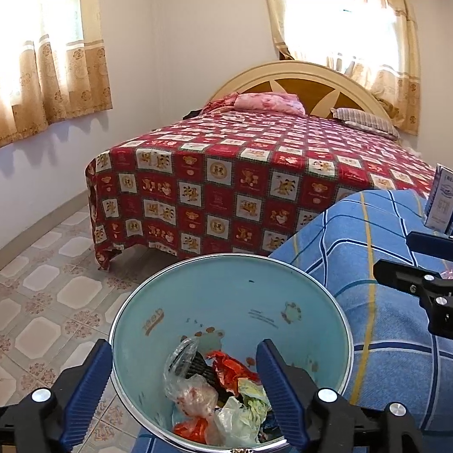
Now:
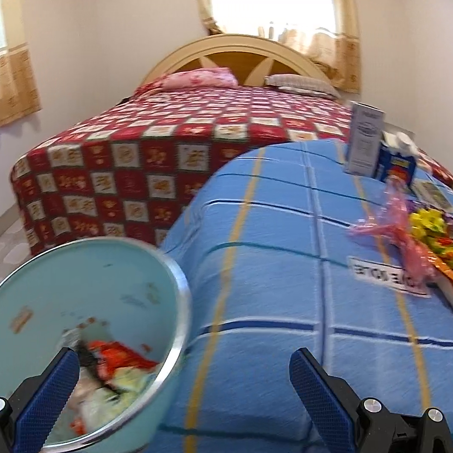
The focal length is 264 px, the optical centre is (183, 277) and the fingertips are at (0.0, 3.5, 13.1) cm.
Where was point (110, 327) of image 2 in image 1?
[222, 338]
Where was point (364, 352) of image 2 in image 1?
out of view
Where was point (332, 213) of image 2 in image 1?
[426, 264]
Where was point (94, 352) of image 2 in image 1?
[208, 360]
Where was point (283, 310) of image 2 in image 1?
[412, 336]
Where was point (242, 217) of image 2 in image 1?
[371, 259]
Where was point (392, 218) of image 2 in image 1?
out of view
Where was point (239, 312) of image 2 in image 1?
[383, 335]
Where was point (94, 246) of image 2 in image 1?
[242, 262]
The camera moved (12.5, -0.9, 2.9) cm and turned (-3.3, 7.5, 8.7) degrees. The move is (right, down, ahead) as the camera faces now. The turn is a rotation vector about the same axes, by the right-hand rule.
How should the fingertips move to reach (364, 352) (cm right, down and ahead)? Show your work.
In image 1: out of view, so can't triangulate
Depth by eye ≈ 13.6 cm
Right of the camera ≈ 11.7 cm
Down from the camera ≈ 4.9 cm
From the fingertips = (right, down, depth) − fingertips = (11.7, 4.9, 13.6) − (0.0, 3.5, 13.1) = (11.7, 1.4, 0.5) cm
Between the fingers? no
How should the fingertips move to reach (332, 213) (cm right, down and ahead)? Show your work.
In image 1: (426, 264)
Lens distortion: too large to triangulate
Depth by eye ≈ 26.7 cm
Right of the camera ≈ 17.4 cm
Down from the camera ≈ -7.5 cm
From the fingertips = (right, down, depth) − fingertips = (17.4, -7.5, 26.7) − (0.0, 3.5, 13.1) = (17.4, -11.0, 13.6) cm
Between the fingers? no
